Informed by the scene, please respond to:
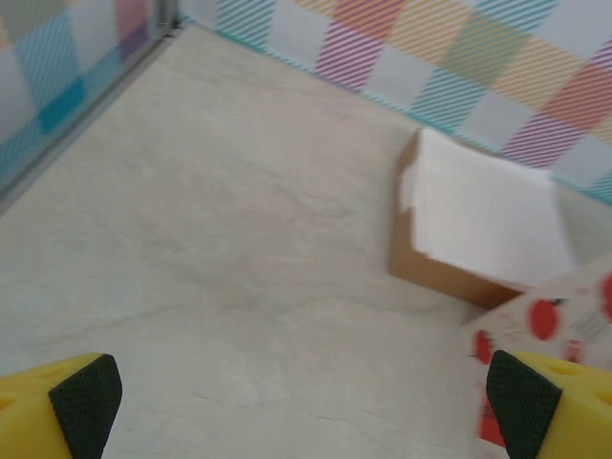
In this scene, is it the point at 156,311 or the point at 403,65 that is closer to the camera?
the point at 156,311

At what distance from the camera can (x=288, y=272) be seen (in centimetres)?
39.8

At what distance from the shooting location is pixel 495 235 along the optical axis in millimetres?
421

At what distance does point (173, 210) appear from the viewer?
39.9cm

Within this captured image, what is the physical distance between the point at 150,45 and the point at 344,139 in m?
0.35

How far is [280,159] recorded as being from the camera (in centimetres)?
48.2

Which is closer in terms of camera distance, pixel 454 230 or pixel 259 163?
pixel 454 230

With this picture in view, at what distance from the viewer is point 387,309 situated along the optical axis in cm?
40.7

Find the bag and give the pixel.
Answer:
(550, 335)

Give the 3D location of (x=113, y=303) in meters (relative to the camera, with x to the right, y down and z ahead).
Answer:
(-0.167, 0.065, 0.333)

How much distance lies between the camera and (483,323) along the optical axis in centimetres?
39.1

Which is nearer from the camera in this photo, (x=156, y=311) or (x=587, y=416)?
(x=587, y=416)

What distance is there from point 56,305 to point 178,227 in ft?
0.42

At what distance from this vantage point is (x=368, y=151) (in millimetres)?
537

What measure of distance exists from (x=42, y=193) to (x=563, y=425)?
0.43 m

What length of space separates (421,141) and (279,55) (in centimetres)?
29.2

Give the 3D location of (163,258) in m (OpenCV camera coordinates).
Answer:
(-0.134, 0.027, 0.369)

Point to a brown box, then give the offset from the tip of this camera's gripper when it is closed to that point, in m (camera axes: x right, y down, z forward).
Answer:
[483, 215], offset (0.212, -0.053, 0.343)

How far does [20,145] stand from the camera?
42.4cm
